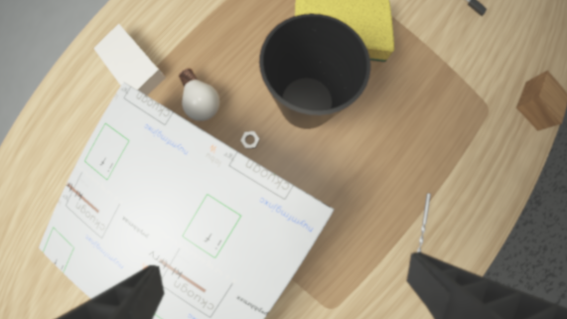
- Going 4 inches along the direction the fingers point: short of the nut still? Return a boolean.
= True
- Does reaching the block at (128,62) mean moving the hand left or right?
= left
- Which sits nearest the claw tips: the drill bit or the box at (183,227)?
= box
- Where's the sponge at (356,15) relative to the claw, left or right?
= right
